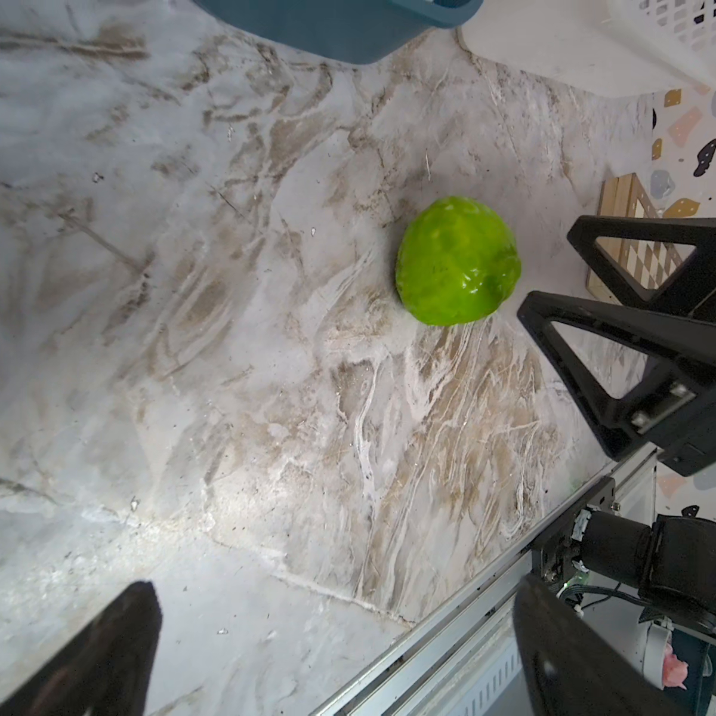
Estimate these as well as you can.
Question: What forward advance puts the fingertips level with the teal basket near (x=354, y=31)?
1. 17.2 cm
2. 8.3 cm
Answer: 1.

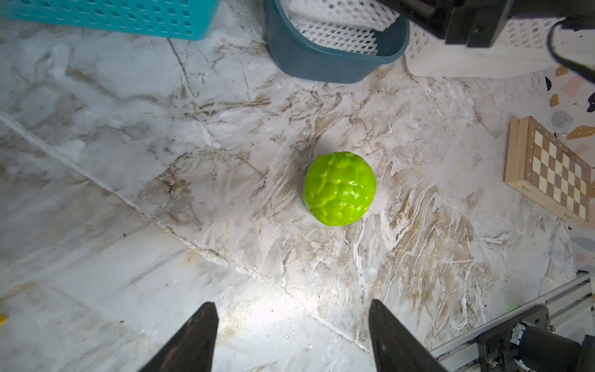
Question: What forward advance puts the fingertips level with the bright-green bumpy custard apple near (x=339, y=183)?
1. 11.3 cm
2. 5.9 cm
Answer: 1.

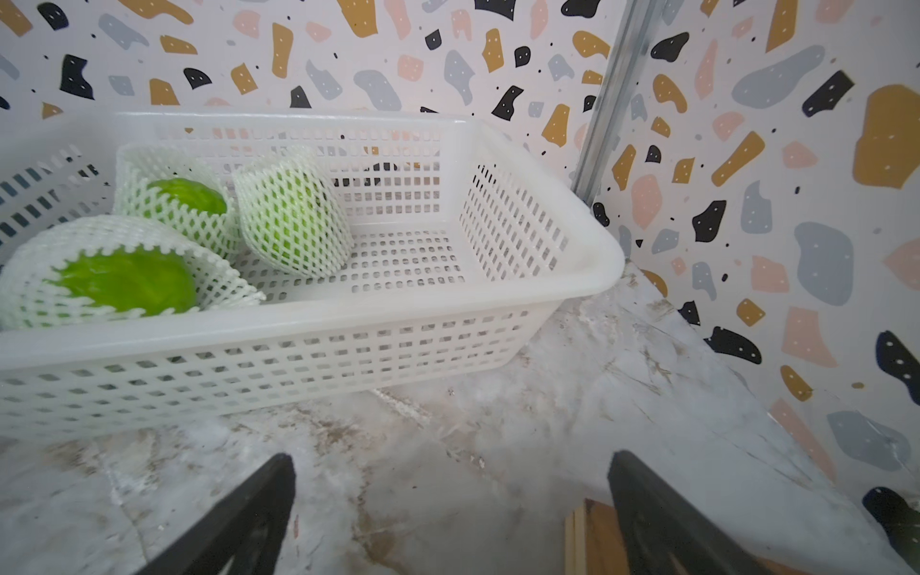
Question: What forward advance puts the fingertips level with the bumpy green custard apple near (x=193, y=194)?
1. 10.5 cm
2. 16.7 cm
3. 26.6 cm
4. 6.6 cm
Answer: 2.

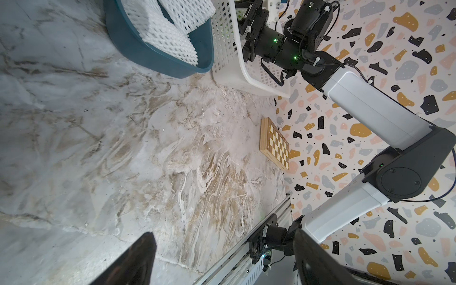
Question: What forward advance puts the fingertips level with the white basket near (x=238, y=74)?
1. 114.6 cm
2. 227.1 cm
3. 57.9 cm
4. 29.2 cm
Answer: 4.

